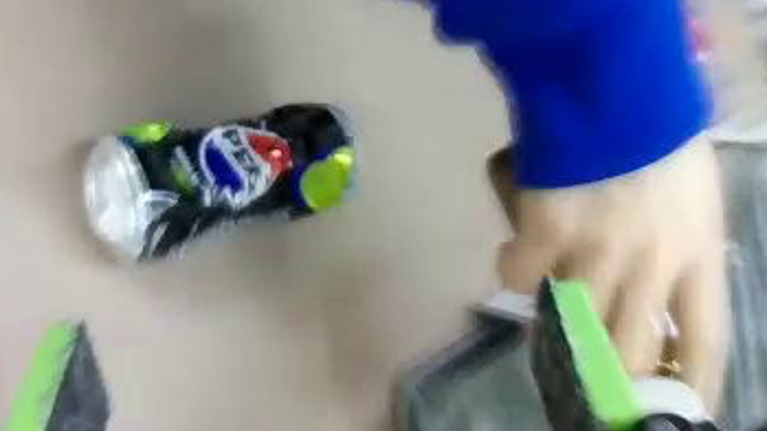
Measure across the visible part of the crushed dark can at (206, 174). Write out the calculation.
Actual size: about 13.3 cm
Edge pixels: (85, 209), (350, 133)
Apparent size = sqrt((350 - 85)^2 + (209 - 133)^2) = 276 px
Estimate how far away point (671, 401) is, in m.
0.10
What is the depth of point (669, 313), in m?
0.30
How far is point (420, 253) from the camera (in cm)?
48.1
